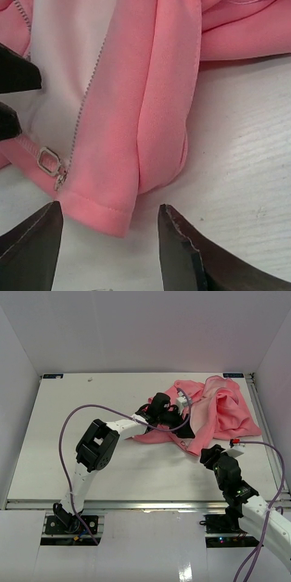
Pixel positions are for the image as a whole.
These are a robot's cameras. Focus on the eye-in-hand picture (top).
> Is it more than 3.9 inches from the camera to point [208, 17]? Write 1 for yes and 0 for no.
1
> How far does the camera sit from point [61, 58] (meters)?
approximately 0.248 meters
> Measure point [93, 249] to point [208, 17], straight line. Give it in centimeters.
approximately 16.7 centimeters
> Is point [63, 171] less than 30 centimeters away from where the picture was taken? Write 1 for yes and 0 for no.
1
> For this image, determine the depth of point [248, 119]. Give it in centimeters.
approximately 23.0 centimeters
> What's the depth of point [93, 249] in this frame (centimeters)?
approximately 23.8 centimeters
